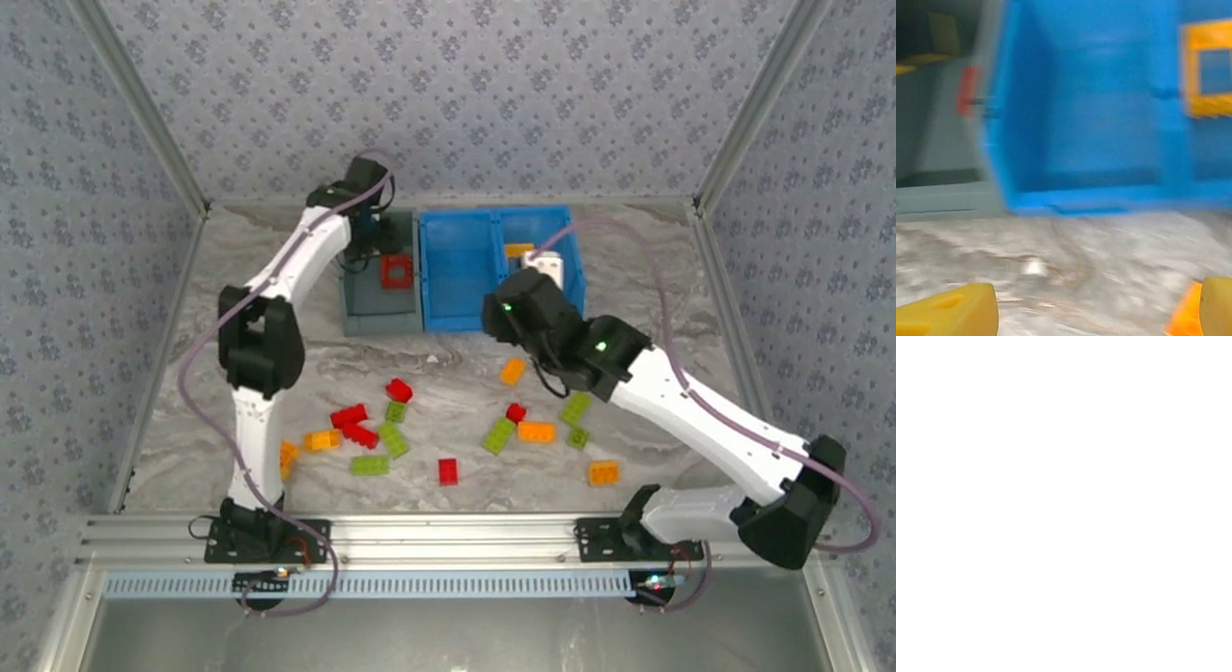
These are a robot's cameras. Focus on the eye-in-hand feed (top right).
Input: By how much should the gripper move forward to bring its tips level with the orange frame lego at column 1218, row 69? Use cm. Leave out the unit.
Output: 34.0
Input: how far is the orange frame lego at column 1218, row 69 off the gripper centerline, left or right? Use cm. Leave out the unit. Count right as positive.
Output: 13.5
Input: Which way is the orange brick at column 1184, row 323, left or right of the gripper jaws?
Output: right
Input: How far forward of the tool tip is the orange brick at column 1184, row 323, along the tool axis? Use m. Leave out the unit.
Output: 0.141
